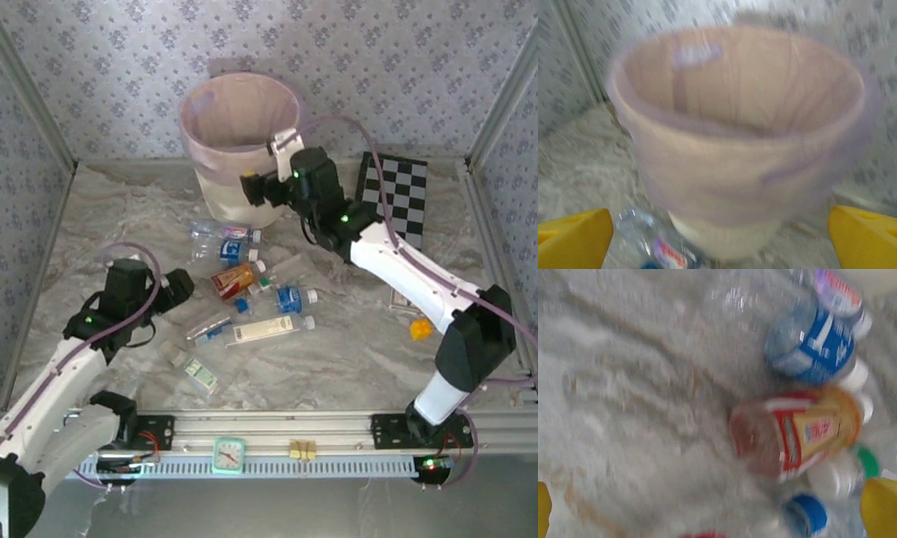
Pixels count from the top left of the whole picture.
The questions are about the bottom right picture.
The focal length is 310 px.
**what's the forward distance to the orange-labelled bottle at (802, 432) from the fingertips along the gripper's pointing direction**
11.1 cm from the fingertips.

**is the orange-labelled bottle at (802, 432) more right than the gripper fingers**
Yes

